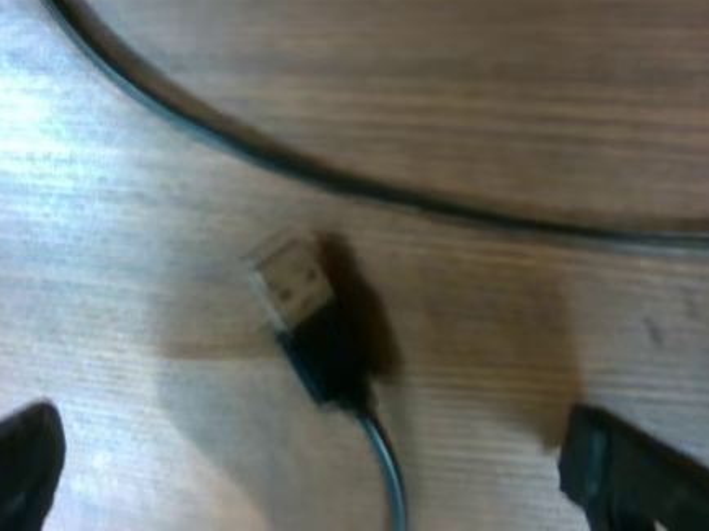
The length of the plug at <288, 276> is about 3 cm.
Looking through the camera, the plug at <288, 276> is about 10 cm away.
